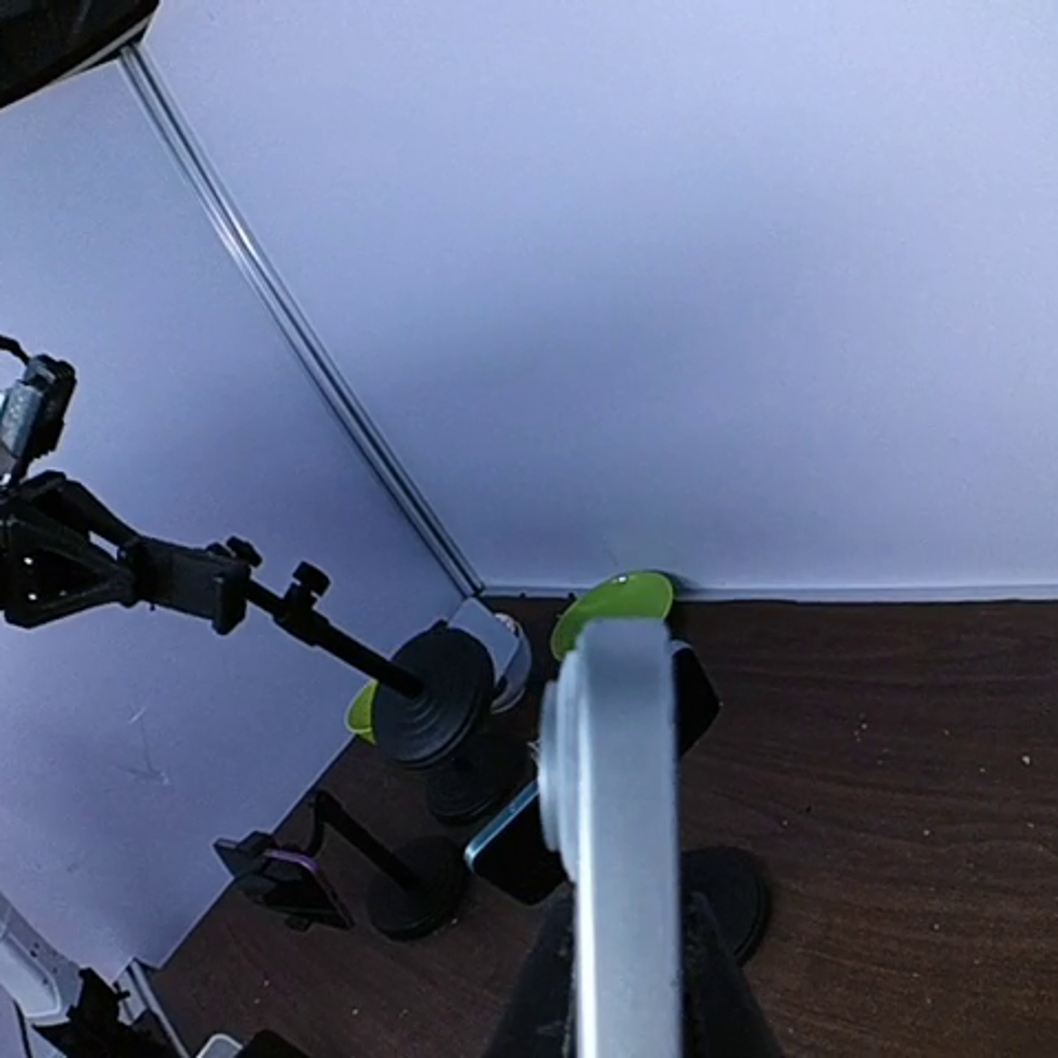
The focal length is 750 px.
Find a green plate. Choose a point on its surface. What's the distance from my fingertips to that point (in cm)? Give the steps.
Where the fingertips would meet: at (633, 924), depth ≈ 9.2 cm
Green plate: at (633, 594), depth ≈ 85.3 cm
Ahead = object depth - fingertip depth = 85.3 - 9.2 = 76.1 cm
Right of the fingertips ≈ 1.2 cm
Down from the fingertips ≈ 2.5 cm
Straight-line distance = sqrt(ahead^2 + right^2 + down^2) = sqrt(76.1^2 + 1.2^2 + 2.5^2) = 76.2 cm
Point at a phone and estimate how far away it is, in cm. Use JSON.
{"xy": [510, 854], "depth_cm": 31.5}
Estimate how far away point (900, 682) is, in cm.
57.2
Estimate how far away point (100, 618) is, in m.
0.721
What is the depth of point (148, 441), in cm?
77.7
